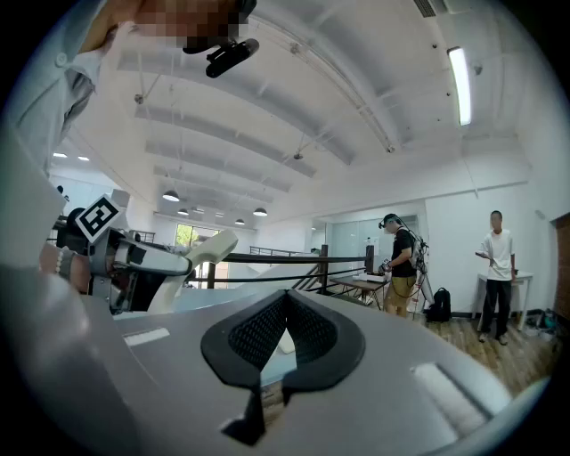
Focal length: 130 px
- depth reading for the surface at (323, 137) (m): 2.71
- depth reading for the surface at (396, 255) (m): 1.34
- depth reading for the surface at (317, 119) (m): 2.34
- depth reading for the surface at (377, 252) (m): 4.06
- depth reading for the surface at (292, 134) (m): 2.90
